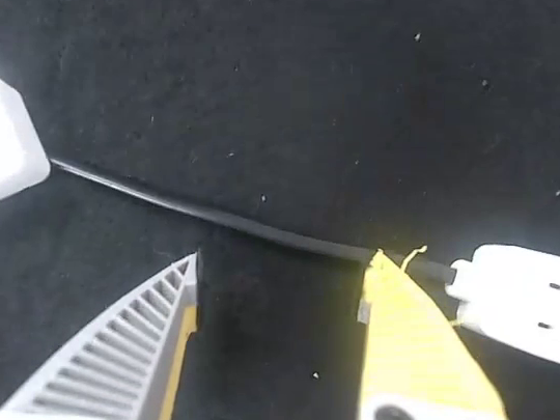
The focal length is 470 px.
camera depth of the white outlet socket at 531,302 (centimeters): 14.5
camera depth of the point at 410,336 (centimeters): 9.7
the black tabletop at 272,74 / the point at 456,56 distance (centimeters): 6.8
estimated depth of the black tabletop at 272,74 (centimeters): 15.8
further back: the point at 160,46 or the point at 408,308: point at 160,46
more distant of the point at 456,56 / the point at 38,186: point at 456,56
depth of the point at 182,40 (centimeters): 15.3
measured distance the white outlet socket at 531,302 to the point at 182,40 (centimeters): 13.5
